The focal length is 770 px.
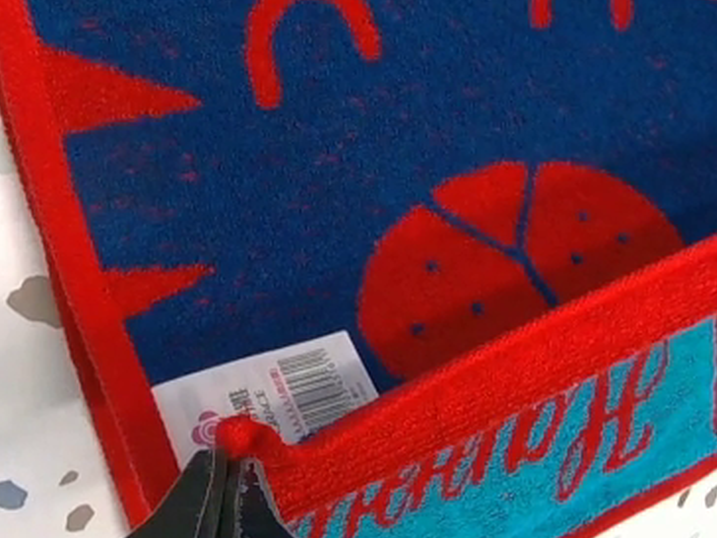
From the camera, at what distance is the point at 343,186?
0.719 ft

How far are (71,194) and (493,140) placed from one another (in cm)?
12.9

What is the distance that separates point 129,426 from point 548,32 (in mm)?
174

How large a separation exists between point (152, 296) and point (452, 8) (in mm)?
120

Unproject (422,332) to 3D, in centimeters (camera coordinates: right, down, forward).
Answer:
(1.8, 1.9, 22.8)

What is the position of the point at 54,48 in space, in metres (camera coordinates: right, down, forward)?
(-0.070, -0.051, 0.174)

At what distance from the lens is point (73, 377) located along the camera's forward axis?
18.8cm

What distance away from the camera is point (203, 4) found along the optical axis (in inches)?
7.58

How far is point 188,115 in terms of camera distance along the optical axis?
193mm

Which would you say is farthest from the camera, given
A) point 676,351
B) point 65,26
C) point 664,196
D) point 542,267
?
point 676,351

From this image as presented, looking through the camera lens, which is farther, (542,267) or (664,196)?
(664,196)

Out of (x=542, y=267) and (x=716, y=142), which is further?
(x=716, y=142)

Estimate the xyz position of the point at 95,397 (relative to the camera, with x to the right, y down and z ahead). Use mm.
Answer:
(-69, 33, 192)

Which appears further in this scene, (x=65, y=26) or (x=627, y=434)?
(x=627, y=434)

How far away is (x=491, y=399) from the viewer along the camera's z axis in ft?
0.60

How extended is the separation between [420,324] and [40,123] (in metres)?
0.12

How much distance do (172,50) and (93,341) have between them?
0.243ft

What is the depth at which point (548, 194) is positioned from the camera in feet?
0.85

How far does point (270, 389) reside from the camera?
7.84 inches

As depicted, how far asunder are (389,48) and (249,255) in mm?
71

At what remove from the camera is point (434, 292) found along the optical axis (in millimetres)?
232

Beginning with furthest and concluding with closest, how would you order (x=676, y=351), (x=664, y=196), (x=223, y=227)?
(x=676, y=351) > (x=664, y=196) > (x=223, y=227)

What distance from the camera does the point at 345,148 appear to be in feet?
0.72
